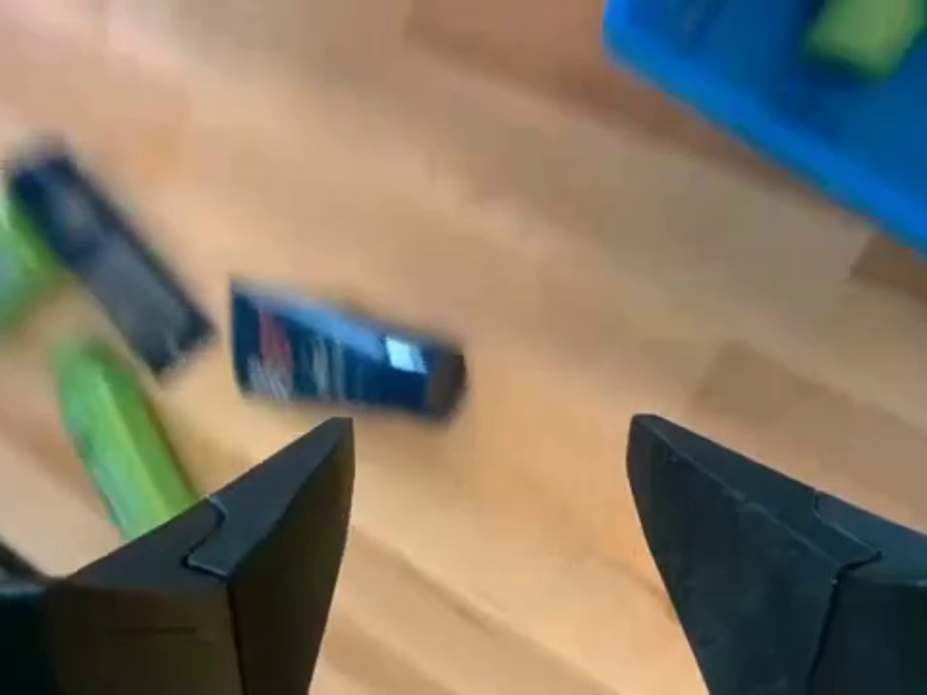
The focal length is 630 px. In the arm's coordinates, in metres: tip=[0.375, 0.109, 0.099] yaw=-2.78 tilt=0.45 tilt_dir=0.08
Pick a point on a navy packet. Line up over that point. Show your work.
Navy packet: pixel (344, 367)
Spot straight below the gripper: (620, 332)
Gap right in the image ≈ -0.092 m
Gap up in the image ≈ -0.018 m
Image right, in the arm's axes = (cos(yaw), sin(yaw)) = (cos(-2.78), sin(-2.78)) = (-0.935, -0.354)
Image up, in the arm's axes = (-sin(yaw), cos(yaw)) = (0.354, -0.935)
Move = gap right * image right + gap up * image up = -0.092 * (-0.935, -0.354) + (-0.018) * (0.354, -0.935) = (0.080, 0.049) m
Goal = tip + move = (0.375, 0.109) + (0.080, 0.049) = (0.455, 0.158) m
Length of the move = sqrt(0.080^2 + 0.049^2) = 0.094 m
Lined up before moving (within 0.02 m)? 0.094 >= 0.02, so no
